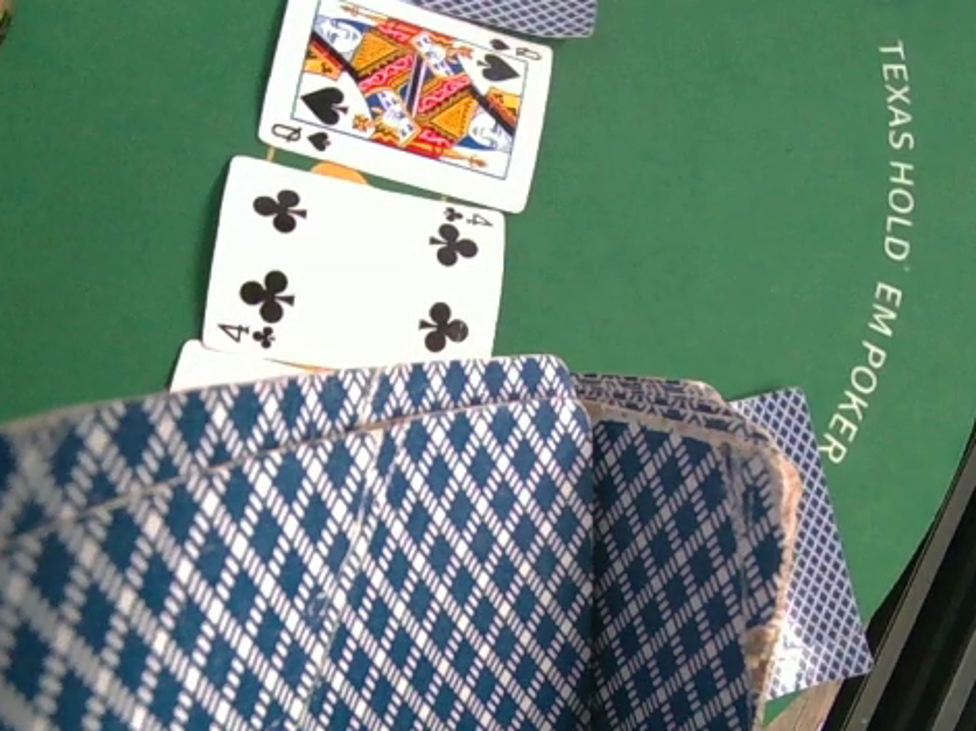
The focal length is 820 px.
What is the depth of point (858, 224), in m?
0.292
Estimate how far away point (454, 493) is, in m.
0.062
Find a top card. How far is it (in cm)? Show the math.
Pixel: (390, 88)
Opposite edges: (278, 51), (541, 126)
Apparent size = √((541 - 278)² + (126 - 51)²) = 273 px
Real size ≈ 8.5 cm
Depth = focal length · real size / apparent size = 820 · 8.5 / 273 = 25.5 cm
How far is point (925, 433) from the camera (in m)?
0.291
